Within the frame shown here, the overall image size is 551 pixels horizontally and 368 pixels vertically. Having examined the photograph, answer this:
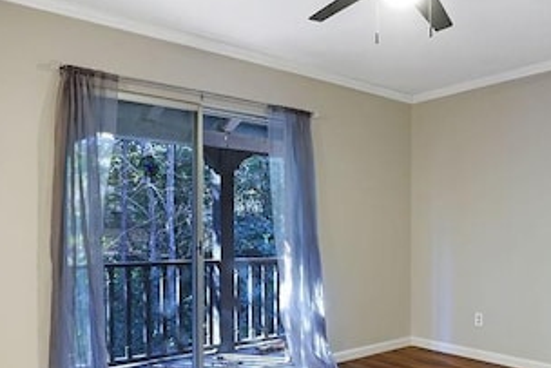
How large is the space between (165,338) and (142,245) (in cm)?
99

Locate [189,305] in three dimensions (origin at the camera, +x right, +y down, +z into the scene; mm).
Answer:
(-633, 938, 3799)

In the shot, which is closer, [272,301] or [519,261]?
[519,261]

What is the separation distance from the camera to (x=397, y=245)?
15.4ft

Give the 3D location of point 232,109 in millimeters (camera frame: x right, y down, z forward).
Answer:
(-293, -536, 3842)

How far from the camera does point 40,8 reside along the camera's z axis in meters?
3.11

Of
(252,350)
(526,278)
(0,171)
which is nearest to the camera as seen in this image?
(0,171)

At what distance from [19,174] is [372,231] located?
2.83m

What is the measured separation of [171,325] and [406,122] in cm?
290

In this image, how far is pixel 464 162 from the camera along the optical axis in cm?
438

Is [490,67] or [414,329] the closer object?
[490,67]

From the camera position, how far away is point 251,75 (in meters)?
3.91

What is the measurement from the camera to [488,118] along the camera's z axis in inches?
166

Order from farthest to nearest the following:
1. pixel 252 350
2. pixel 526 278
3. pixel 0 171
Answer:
pixel 252 350 > pixel 526 278 > pixel 0 171

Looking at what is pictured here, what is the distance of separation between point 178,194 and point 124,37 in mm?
1092

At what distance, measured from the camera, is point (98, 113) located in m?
3.15

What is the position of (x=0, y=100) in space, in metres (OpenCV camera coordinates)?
(-1.48, -0.44, 2.95)

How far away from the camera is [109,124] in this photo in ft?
10.4

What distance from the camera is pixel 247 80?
3.89 m

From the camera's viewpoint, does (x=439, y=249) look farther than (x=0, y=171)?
Yes

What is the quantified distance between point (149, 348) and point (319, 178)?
2007 mm

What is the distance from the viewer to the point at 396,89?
4.71 meters

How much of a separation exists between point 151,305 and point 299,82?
2210 millimetres
